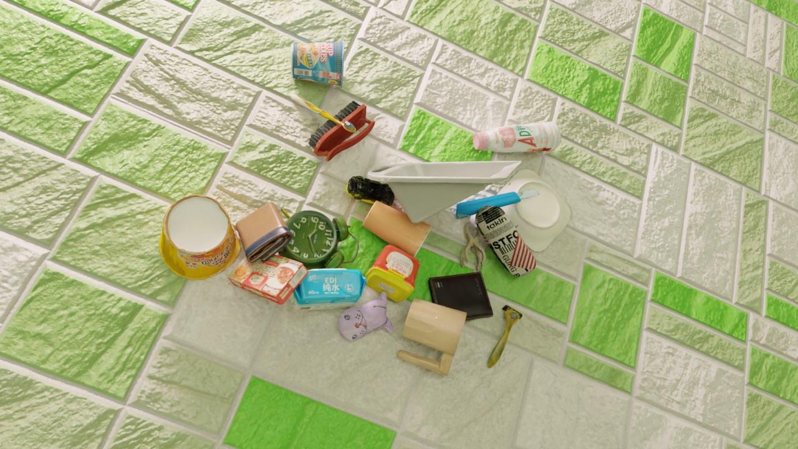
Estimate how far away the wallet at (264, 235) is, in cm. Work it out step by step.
Edge pixels: (246, 258), (291, 231)
Physical size parallel to the image plane ≈ 9.6 cm
Size in the image = √((291 - 246)² + (258 - 231)²) = 52 px
Focal length ≈ 570 px
Distance from the camera = focal length · physical size / size in the image = 570 · 9.6 / 52 = 105.2 cm
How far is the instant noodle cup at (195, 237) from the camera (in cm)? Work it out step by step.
Edge pixels: (198, 194), (198, 279)
Physical size parallel to the image plane ≈ 15.1 cm
Size in the image = 279 - 194 = 85 px
Distance from the camera = focal length · physical size / size in the image = 570 · 15.1 / 85 = 101.3 cm
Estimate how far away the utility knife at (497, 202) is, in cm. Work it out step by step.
Edge pixels: (455, 212), (537, 190)
Physical size parallel to the image plane ≈ 18.1 cm
Size in the image = √((537 - 455)² + (212 - 190)²) = 85 px
Distance from the camera = focal length · physical size / size in the image = 570 · 18.1 / 85 = 121.4 cm
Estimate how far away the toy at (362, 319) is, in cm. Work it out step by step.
Edge pixels: (337, 323), (386, 312)
Physical size parallel to the image plane ≈ 9.4 cm
Size in the image = √((386 - 337)² + (323 - 312)²) = 50 px
Distance from the camera = focal length · physical size / size in the image = 570 · 9.4 / 50 = 107.2 cm
